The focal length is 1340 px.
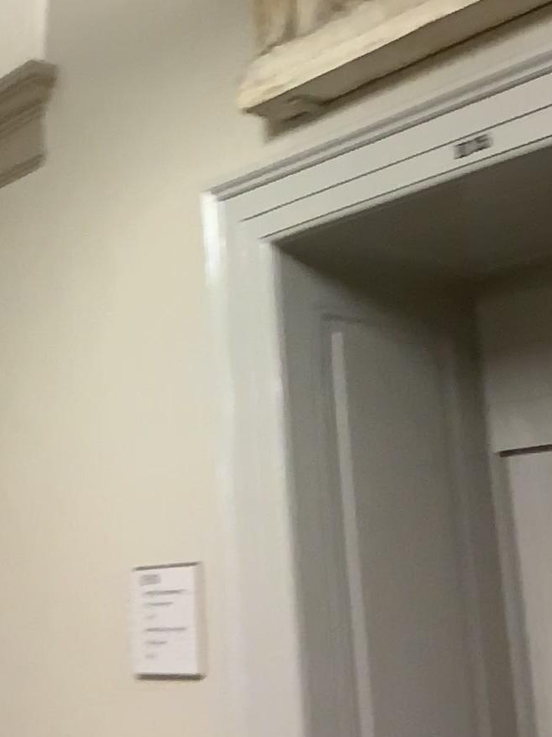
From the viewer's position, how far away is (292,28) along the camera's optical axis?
2575mm

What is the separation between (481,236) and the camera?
8.80ft

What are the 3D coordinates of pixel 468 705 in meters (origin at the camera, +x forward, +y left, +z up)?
(2.86, -0.38, -0.67)

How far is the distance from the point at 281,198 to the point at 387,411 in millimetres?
531

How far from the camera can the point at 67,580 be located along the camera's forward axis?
3086 millimetres

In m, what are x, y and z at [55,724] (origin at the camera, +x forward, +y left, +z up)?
(3.07, 0.50, -0.79)

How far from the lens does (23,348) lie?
3.33 meters

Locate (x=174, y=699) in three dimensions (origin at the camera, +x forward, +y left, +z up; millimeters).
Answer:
(2761, 207, -653)

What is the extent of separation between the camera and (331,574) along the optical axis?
266cm

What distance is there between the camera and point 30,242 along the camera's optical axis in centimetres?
337

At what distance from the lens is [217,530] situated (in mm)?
2704

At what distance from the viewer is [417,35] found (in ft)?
7.68

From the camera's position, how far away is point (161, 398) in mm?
2910
